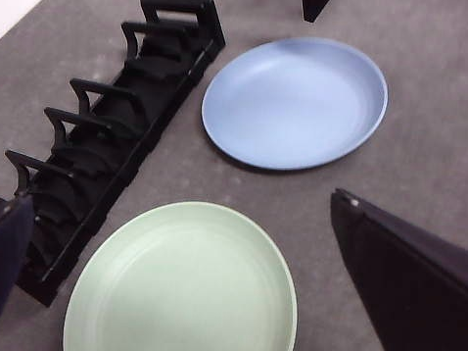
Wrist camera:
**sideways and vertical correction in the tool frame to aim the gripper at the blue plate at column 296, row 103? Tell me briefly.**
The gripper should go 5.2 inches right and 3.7 inches down.

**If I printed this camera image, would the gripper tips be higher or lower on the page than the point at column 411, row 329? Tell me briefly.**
In the camera image, the gripper tips appear higher than the point at column 411, row 329.

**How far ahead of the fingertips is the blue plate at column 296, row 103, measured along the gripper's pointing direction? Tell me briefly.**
That'd be 14.6 inches.

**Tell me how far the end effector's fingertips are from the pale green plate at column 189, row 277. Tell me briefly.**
About 11.7 inches straight-line.

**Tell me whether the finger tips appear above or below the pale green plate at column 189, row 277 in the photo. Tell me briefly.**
The finger tips appear above the pale green plate at column 189, row 277 in the photo.

